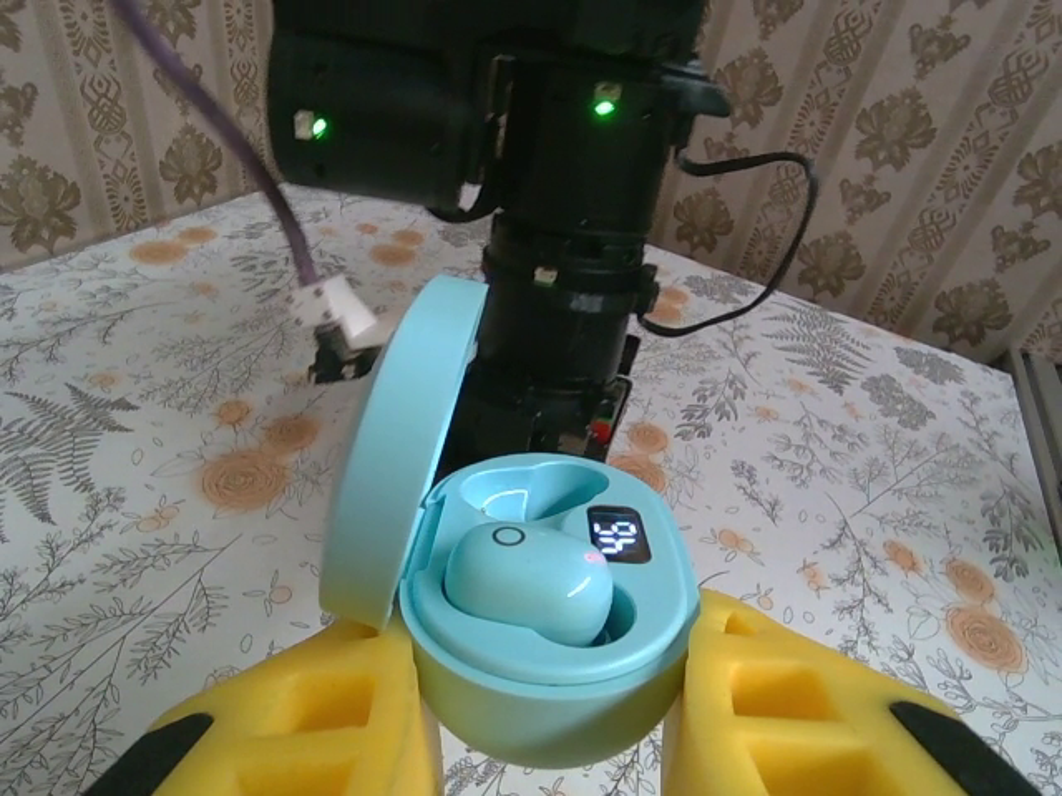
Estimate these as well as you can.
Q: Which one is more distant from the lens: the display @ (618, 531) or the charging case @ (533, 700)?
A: the display
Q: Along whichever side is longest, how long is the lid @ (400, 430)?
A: 4.4 centimetres
